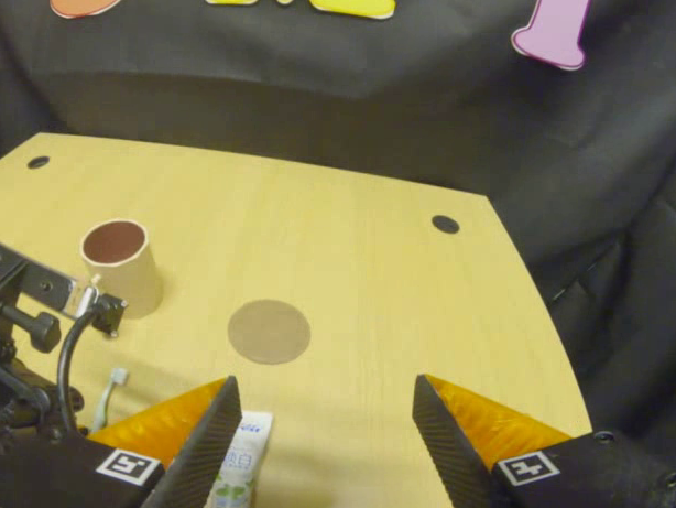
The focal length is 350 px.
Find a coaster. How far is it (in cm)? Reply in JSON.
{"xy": [269, 331], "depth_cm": 38.1}
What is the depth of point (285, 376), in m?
0.34
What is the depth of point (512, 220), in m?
0.77
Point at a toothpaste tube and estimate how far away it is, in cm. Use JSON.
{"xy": [239, 477], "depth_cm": 22.9}
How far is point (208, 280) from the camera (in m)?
0.43
